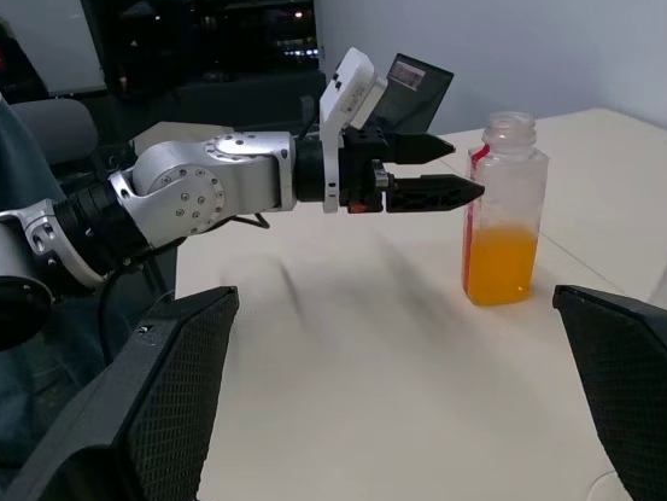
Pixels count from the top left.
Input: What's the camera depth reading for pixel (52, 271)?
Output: About 0.310 metres.
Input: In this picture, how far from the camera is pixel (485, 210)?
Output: About 0.362 metres.
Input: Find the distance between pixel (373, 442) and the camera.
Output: About 0.295 metres.
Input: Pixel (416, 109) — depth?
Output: About 0.892 metres.
